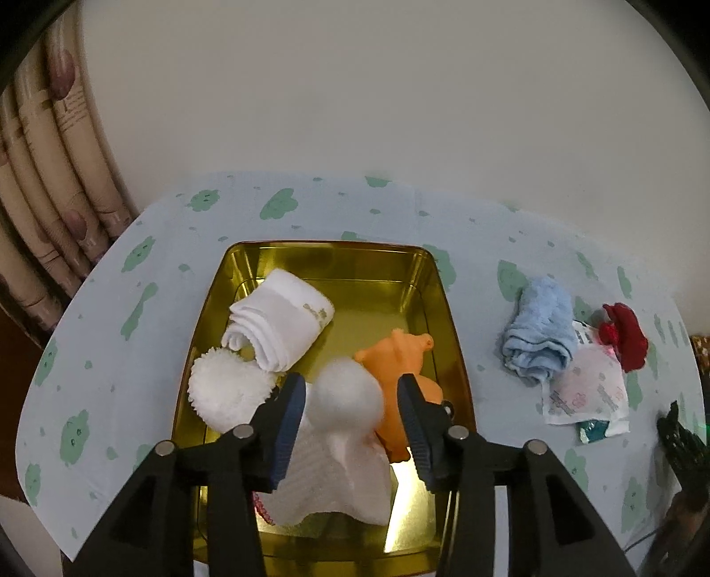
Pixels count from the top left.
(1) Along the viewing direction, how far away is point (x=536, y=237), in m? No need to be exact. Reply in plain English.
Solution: Estimated at 0.33 meters.
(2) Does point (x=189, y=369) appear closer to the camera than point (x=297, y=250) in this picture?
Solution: yes
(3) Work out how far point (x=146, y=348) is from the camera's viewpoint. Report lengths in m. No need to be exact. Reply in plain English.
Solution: I'd estimate 0.20 meters.
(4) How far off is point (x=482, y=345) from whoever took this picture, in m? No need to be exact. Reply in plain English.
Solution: Maybe 0.23 meters.
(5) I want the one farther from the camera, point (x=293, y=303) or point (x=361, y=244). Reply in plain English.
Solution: Looks like point (x=361, y=244).
